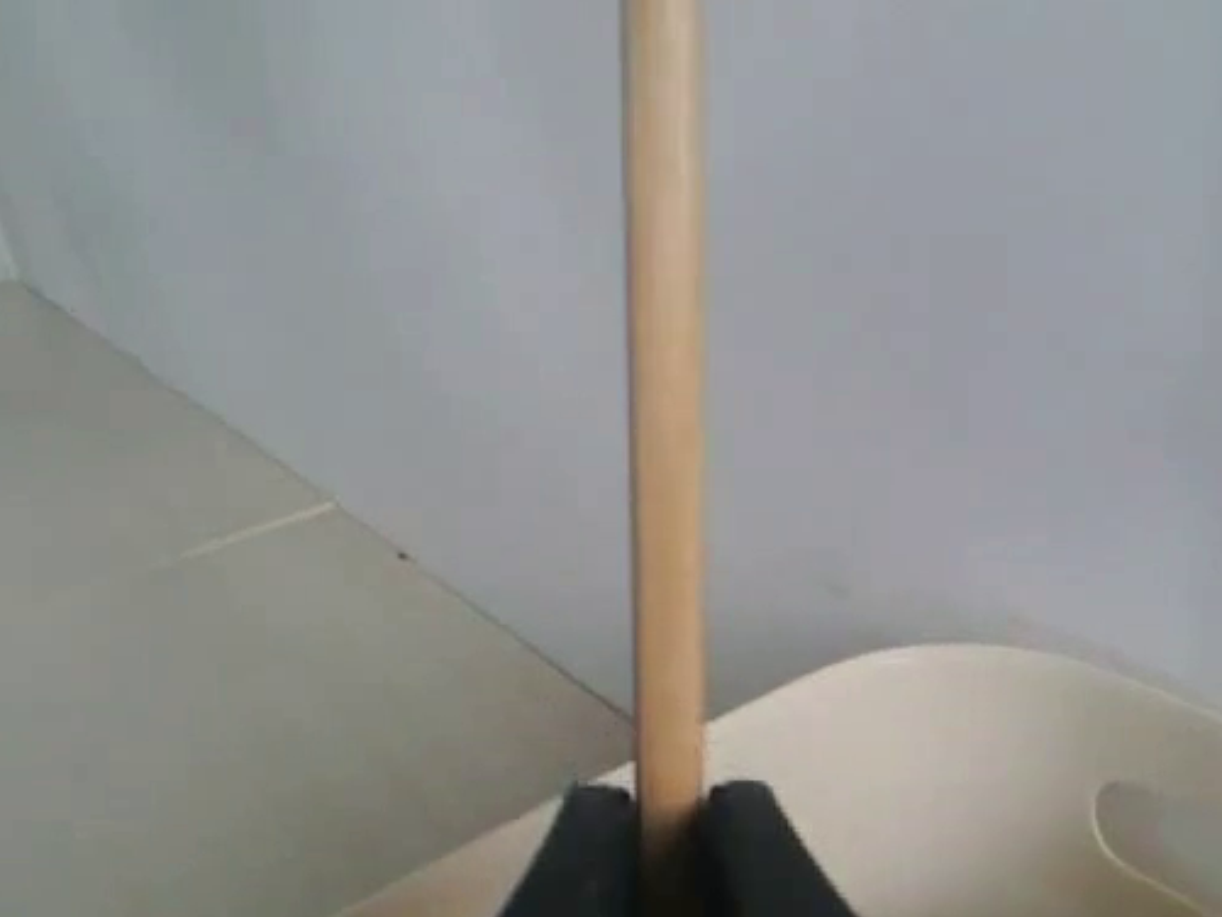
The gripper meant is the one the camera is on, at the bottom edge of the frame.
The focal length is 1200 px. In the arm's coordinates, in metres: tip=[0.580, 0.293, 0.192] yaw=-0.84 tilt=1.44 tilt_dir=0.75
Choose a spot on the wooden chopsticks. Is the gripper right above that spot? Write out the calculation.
Wooden chopsticks: at (664, 367)
Where the gripper would land: (667, 874)
Error right in the image: about 0.007 m
Error up in the image: about 0.007 m
Image right, in the arm's axes = (cos(yaw), sin(yaw)) = (cos(-0.84), sin(-0.84)) = (0.667, -0.745)
Image up, in the arm's axes = (-sin(yaw), cos(yaw)) = (0.745, 0.667)
Move = error right * image right + error up * image up = 0.007 * (0.667, -0.745) + 0.007 * (0.745, 0.667) = (0.010, -0.001) m
Target = tip + move = (0.580, 0.293) + (0.010, -0.001) = (0.590, 0.292) m
Distance to move = sqrt(0.010^2 + (-0.001)^2) = 0.010 m
Lined up (within 0.02 m)? 0.010 < 0.02, so yes
